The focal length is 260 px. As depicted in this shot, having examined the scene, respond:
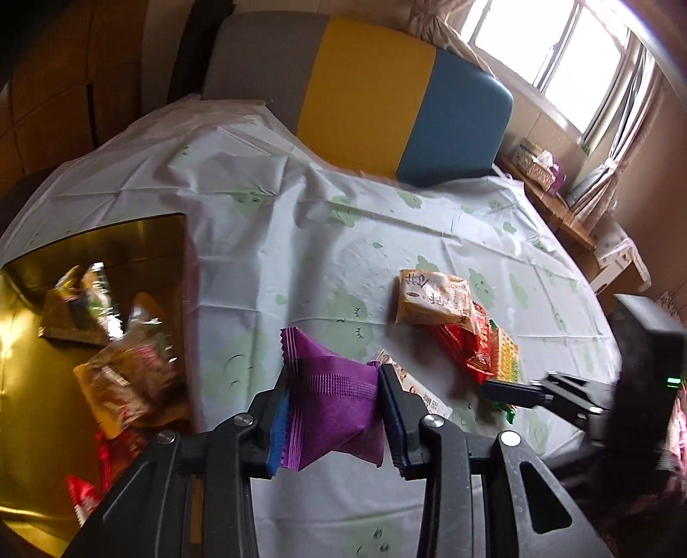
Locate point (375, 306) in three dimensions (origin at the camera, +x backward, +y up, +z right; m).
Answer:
(-0.254, -0.006, 0.037)

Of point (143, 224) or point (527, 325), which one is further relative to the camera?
point (527, 325)

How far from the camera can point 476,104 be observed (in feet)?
2.153

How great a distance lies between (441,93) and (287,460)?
101.6cm

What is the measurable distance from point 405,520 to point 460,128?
1.047 meters

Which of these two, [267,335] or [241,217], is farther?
[241,217]

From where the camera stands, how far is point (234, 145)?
1.206 ft

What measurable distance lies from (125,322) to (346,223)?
26.2cm

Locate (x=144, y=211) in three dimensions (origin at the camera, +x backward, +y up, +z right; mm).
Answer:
(-248, 109, -238)

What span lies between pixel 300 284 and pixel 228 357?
9.8 centimetres

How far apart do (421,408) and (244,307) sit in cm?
17.3

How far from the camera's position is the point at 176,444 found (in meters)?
0.061

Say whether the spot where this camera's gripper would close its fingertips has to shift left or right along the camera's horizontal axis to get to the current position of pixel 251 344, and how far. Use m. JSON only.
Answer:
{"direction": "left", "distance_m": 0.068}

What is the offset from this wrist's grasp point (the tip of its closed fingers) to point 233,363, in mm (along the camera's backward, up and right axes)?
(-57, -14, -79)

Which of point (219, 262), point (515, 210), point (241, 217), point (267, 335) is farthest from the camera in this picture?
point (515, 210)

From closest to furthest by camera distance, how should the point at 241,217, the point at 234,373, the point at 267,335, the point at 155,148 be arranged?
the point at 234,373 → the point at 267,335 → the point at 241,217 → the point at 155,148

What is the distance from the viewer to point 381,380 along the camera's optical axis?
10.5cm

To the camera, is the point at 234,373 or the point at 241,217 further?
the point at 241,217

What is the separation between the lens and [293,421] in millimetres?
92

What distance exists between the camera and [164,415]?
0.449 feet

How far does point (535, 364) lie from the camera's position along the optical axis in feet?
0.919

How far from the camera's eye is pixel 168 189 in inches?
10.78

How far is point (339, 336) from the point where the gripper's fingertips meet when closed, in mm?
94

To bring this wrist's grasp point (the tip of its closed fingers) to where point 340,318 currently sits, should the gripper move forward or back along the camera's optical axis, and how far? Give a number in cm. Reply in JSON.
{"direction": "forward", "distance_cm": 10.5}

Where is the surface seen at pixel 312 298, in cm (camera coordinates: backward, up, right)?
(-24.2, 0.2, -2.3)

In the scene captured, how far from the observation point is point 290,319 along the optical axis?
8.93 inches

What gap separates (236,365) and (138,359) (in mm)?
77
